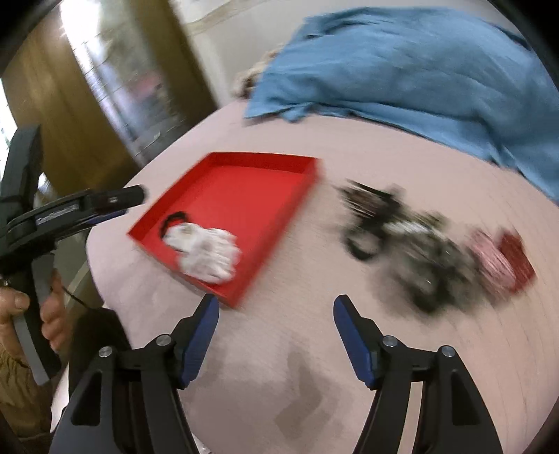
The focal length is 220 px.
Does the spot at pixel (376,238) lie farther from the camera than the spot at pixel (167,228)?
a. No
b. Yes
a

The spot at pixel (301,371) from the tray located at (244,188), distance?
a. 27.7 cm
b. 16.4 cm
a

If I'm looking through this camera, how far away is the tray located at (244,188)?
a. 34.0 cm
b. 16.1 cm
a

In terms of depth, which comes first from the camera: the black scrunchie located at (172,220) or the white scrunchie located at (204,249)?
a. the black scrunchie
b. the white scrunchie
b

